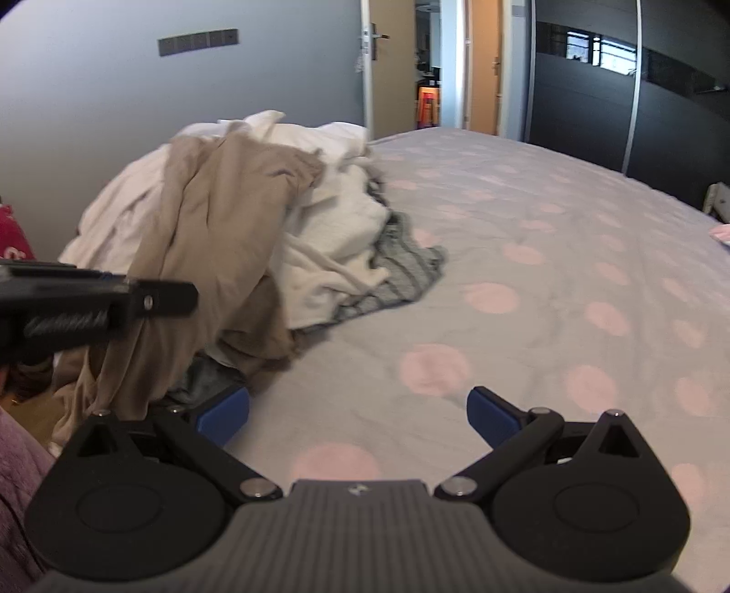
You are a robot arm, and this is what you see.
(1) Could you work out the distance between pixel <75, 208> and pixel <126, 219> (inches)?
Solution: roughly 40.6 inches
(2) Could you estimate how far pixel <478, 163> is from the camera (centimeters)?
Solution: I'd say 93.1 centimeters.
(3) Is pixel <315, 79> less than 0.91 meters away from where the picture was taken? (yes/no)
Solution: No.
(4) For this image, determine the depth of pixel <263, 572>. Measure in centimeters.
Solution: Somewhere near 3.5 centimeters.
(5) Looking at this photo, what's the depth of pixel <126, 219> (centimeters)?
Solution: Roughly 29.1 centimeters.
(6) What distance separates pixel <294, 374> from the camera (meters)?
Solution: It's about 0.339 meters away.
